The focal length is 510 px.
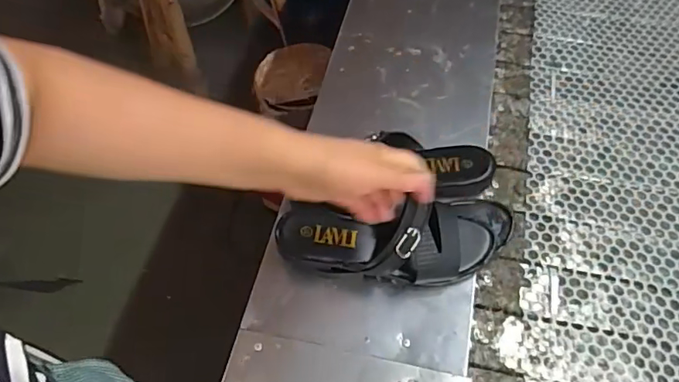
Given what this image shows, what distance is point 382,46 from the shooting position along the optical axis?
30.72 inches

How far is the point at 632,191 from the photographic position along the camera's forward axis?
65.4 centimetres

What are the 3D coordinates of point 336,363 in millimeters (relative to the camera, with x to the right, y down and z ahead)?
(-3, 175, 522)

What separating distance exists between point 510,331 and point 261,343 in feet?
0.878

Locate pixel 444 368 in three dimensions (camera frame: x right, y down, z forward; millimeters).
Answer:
(105, 178, 514)

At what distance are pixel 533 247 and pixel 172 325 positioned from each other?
1056mm

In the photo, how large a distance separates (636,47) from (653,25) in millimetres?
67

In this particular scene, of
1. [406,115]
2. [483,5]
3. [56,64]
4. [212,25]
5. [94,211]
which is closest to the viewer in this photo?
[56,64]

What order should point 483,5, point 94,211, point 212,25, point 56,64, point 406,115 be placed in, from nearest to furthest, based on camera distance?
1. point 56,64
2. point 406,115
3. point 483,5
4. point 94,211
5. point 212,25

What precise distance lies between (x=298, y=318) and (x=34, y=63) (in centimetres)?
35.0

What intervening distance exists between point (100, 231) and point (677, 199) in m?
1.246

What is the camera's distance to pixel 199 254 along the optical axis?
1.429 m

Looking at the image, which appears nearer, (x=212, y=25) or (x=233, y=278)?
(x=233, y=278)

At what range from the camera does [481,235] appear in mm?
580

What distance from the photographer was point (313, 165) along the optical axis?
15.93 inches

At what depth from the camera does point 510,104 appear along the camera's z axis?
0.737 m

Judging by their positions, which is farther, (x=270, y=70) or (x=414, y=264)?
(x=270, y=70)

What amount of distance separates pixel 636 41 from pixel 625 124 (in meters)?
0.186

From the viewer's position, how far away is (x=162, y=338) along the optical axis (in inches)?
53.26

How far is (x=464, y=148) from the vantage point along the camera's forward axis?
0.640 metres

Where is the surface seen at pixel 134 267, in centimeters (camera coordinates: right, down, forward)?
(-54.8, 20.6, 137.5)

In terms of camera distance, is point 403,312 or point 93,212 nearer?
point 403,312

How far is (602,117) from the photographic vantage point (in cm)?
72.2
